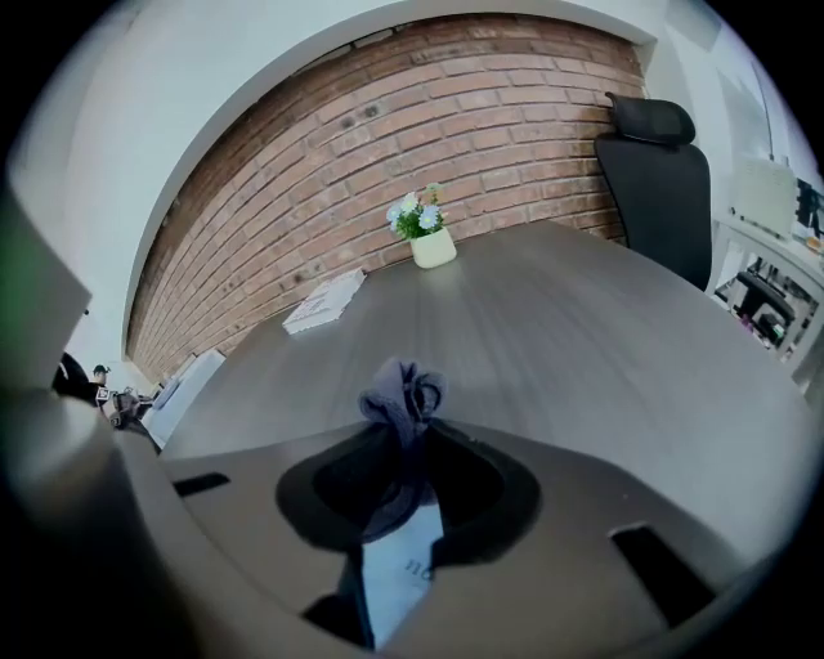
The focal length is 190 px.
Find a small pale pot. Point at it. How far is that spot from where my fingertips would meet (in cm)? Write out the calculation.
Where the fingertips would meet: at (397, 417), depth ≈ 10.7 cm
Small pale pot: at (433, 249), depth ≈ 43.5 cm
Forward = object depth - fingertip depth = 43.5 - 10.7 = 32.8 cm
Right of the fingertips ≈ 6.2 cm
Down from the fingertips ≈ -23.5 cm
Total distance = √(forward² + right² + down²) = √(32.8² + 6.2² + (-23.5)²) = 40.8 cm
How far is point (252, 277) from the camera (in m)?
0.639
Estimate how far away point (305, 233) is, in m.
0.552
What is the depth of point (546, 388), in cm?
14.5
